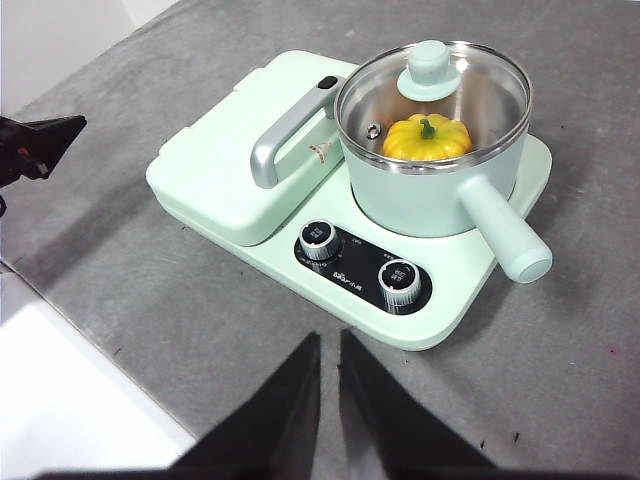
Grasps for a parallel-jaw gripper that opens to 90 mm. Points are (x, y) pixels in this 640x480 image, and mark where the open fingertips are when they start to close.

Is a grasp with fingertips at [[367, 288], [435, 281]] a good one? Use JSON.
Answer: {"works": true}

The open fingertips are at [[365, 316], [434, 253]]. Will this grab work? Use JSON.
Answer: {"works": false, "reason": "blocked"}

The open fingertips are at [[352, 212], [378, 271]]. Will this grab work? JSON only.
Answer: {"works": false, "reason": "misses"}

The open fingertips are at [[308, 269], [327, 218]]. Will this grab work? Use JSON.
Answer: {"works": false, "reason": "blocked"}

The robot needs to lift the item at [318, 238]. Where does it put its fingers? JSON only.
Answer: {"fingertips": [[313, 215], [332, 274]]}

